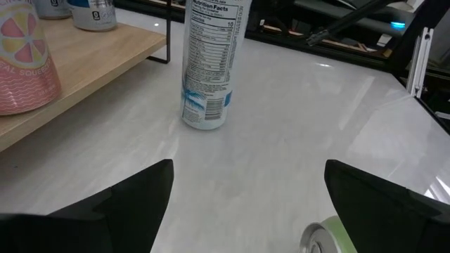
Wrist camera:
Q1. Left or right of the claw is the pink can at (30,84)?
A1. I'm going with left.

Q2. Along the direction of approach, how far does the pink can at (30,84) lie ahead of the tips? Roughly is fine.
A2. Roughly 0.07 metres.

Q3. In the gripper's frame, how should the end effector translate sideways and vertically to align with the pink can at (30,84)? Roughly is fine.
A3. It's 0.15 metres to the left and 0.03 metres up.

